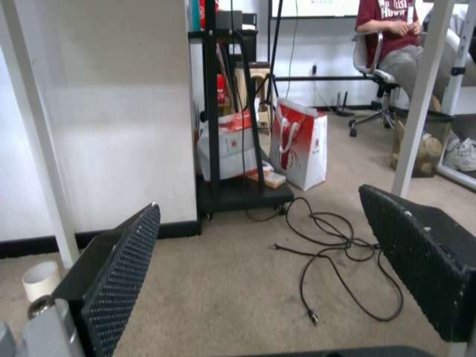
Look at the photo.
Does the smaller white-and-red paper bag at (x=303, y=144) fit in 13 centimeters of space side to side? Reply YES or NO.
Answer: NO
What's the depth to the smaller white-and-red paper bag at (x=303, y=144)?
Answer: Roughly 120.1 centimeters.
